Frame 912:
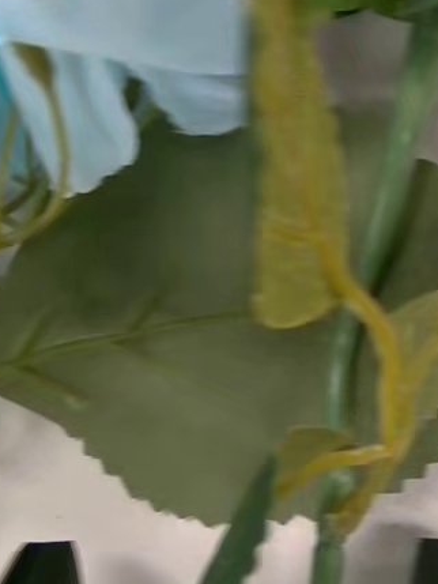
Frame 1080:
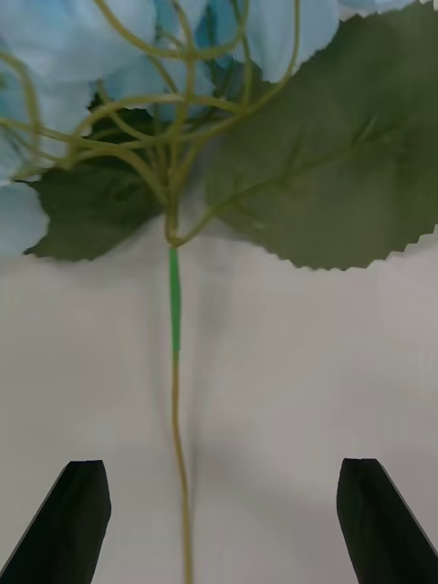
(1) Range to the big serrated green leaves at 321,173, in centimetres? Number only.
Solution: 13.7
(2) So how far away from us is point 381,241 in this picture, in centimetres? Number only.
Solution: 14.0
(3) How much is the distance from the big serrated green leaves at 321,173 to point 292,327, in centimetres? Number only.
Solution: 6.2
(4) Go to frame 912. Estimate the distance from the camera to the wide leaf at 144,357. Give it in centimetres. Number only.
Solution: 11.4
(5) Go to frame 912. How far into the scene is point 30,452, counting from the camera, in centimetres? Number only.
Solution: 12.3
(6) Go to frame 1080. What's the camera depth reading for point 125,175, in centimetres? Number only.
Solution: 15.0
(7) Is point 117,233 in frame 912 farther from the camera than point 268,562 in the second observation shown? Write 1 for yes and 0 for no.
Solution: 0
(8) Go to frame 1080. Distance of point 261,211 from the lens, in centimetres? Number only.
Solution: 14.5
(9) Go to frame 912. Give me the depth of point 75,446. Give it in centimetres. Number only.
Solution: 12.0
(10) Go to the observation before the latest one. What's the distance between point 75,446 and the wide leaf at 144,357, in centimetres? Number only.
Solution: 2.7
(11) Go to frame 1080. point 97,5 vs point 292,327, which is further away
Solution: point 292,327
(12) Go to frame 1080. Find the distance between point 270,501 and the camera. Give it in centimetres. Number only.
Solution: 16.5
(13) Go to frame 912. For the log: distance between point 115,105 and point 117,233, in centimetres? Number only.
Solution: 4.5
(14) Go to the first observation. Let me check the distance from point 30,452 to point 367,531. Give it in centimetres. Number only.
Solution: 7.6
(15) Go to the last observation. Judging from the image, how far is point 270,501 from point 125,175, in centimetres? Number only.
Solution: 16.0
